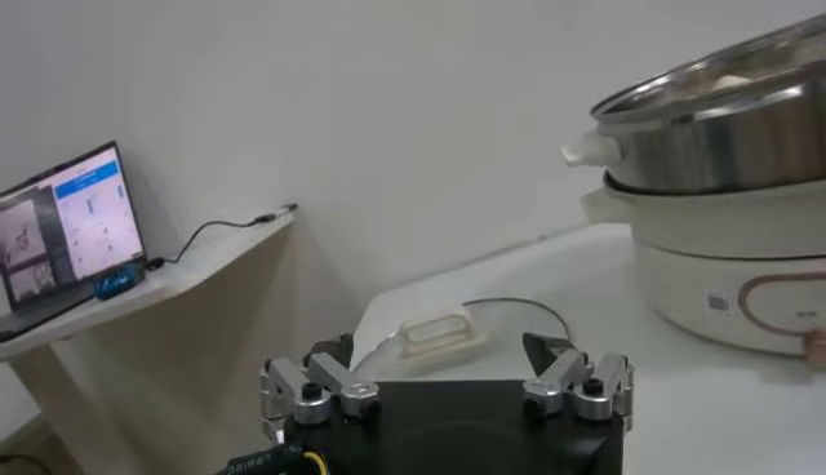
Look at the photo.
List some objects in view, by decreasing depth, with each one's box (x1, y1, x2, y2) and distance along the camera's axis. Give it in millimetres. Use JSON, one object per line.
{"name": "laptop", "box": [0, 141, 146, 342], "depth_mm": 814}
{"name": "blue electronic device", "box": [94, 263, 145, 301], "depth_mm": 564}
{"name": "white plastic handle", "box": [400, 308, 478, 356], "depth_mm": 507}
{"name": "white plastic handle", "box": [581, 187, 632, 223], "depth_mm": 405}
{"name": "white plastic handle", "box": [560, 130, 622, 167], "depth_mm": 378}
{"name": "white electric cooker", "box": [563, 15, 826, 355], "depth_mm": 290}
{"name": "metal steamer pot", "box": [561, 15, 826, 195], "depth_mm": 265}

